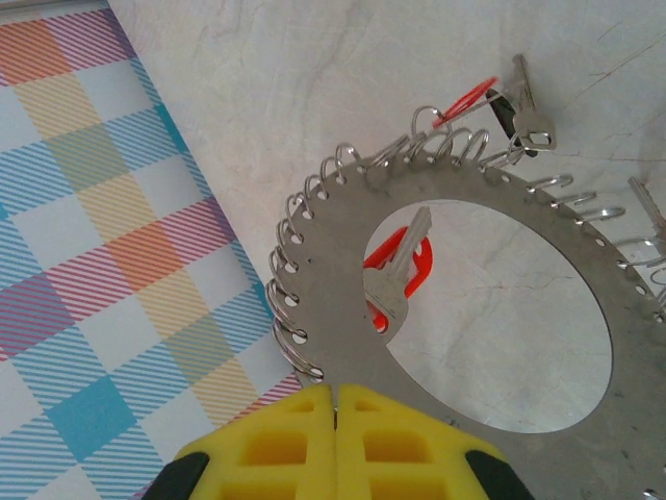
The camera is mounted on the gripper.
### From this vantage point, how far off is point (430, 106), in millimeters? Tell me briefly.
Point (430, 106) appears at a camera distance of 256 millimeters.

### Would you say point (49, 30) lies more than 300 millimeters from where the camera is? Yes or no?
Yes.

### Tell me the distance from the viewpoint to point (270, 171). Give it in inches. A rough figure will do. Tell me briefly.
Point (270, 171) lies at roughly 18 inches from the camera.

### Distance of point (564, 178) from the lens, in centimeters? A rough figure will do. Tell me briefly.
From the lens, point (564, 178) is about 21 centimeters away.

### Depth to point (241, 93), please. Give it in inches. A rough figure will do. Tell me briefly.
Looking through the camera, point (241, 93) is about 17 inches away.

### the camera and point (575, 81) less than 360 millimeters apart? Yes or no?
Yes.

